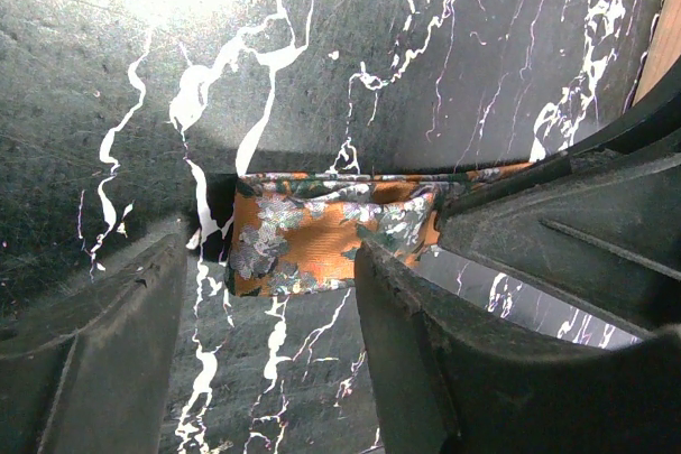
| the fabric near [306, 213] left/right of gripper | right |
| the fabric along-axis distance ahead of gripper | 1.2 cm |
